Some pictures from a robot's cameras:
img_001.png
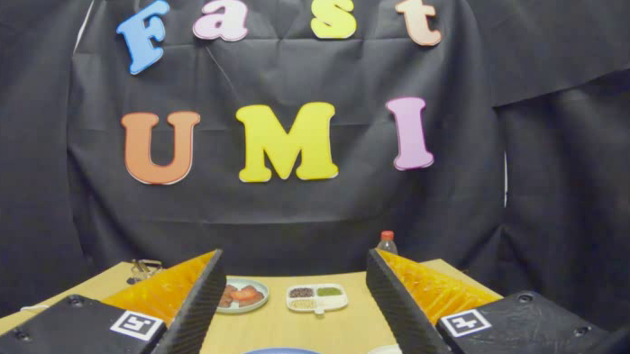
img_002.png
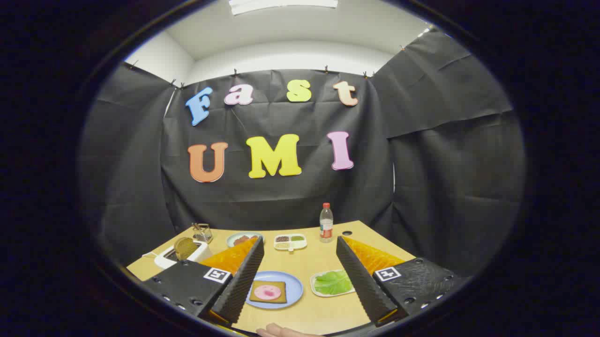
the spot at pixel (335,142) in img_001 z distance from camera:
104cm
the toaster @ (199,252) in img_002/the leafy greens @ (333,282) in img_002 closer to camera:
the toaster
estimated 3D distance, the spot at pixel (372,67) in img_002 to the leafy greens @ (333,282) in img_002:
200cm
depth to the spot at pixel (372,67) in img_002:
112cm
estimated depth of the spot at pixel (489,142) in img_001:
102cm
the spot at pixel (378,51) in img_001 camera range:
104cm
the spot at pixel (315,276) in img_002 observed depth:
39cm
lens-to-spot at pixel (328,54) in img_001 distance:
102cm
